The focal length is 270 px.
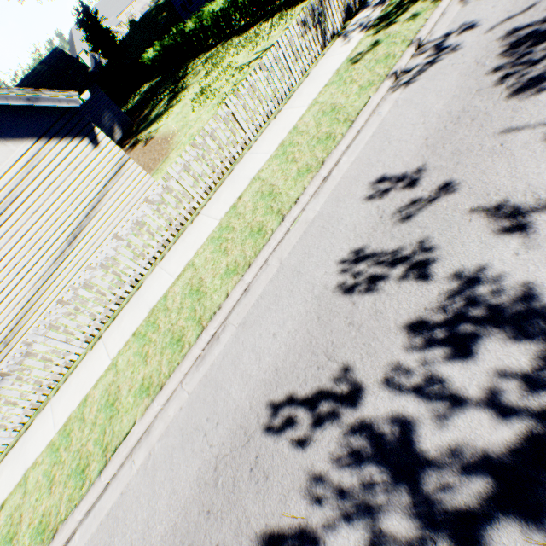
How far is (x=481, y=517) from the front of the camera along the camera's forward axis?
226cm

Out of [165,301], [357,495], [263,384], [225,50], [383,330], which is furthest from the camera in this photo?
[225,50]

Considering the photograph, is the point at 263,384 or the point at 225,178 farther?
the point at 225,178

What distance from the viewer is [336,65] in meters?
7.80

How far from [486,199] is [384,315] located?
2.06 m

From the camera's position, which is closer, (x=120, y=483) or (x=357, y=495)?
(x=357, y=495)

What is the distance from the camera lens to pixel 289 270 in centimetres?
481

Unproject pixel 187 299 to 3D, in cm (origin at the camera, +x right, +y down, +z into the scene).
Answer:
(-180, 56, 573)

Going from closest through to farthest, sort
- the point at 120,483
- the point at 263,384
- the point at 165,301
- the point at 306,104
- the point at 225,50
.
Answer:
the point at 263,384, the point at 120,483, the point at 165,301, the point at 306,104, the point at 225,50

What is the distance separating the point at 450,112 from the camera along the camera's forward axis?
476 centimetres

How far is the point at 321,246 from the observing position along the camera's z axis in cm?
472

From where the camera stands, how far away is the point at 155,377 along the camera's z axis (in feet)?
16.5

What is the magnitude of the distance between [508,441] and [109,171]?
418 inches

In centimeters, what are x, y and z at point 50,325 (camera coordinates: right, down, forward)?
(-515, 122, 633)

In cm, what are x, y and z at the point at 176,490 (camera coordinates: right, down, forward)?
(-134, 302, 379)

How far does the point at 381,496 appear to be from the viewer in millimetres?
2646

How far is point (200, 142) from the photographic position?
23.8 ft

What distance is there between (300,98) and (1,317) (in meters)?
10.8

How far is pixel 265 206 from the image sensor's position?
19.7ft

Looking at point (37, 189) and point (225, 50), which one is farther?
point (225, 50)

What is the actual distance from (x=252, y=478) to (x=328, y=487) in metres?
0.99

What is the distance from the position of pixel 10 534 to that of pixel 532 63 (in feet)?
39.2

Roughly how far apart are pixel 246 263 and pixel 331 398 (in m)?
2.91
